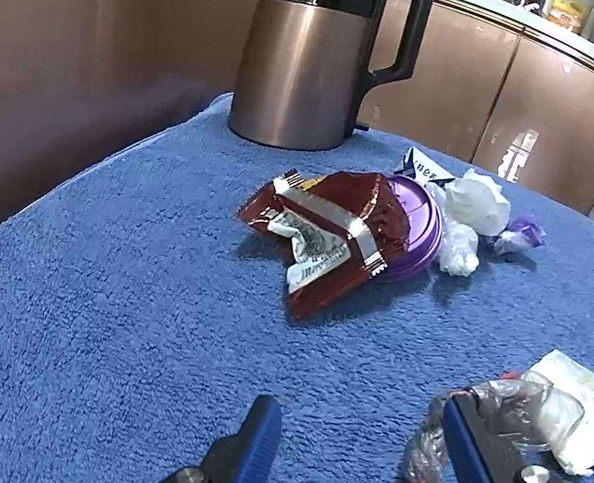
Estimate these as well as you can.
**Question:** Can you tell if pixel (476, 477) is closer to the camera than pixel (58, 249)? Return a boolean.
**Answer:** true

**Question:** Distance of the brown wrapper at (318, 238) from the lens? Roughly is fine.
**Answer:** It's about 24 cm away.

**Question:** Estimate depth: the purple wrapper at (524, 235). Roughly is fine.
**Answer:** Around 30 cm.

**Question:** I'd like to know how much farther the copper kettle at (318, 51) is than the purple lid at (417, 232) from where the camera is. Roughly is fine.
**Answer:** Approximately 13 cm.

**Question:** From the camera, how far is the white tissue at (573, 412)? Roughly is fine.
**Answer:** I'd estimate 15 cm.

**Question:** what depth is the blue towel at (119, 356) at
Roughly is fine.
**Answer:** Roughly 18 cm from the viewpoint.

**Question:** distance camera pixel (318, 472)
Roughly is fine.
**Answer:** It's roughly 14 cm from the lens.

